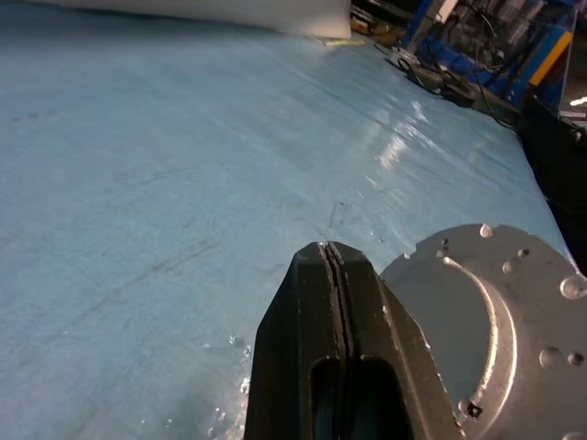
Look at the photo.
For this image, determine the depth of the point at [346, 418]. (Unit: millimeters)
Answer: It's about 64 mm away.
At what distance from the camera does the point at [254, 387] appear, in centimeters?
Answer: Roughly 6.5 cm from the viewpoint.
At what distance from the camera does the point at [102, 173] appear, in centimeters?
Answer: About 22.0 cm from the camera.
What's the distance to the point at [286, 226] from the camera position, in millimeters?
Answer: 255 mm or so.
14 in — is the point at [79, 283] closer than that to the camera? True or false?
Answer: true
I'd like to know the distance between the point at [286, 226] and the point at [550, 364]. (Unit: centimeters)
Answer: It's about 17.9 cm.
